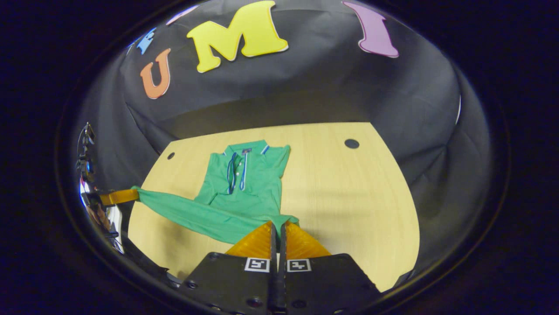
Is pixel (301,117) more remote from the camera than pixel (387,227)? Write 1 for yes and 0 for no.
Answer: 1
Is pixel (220,179) in excess of 710 mm from the lens? Write 1 for yes and 0 for no.
Answer: 0
Measured from the camera, is pixel (299,235) farther than pixel (179,235)? Write 1 for yes and 0 for no.
Answer: 0
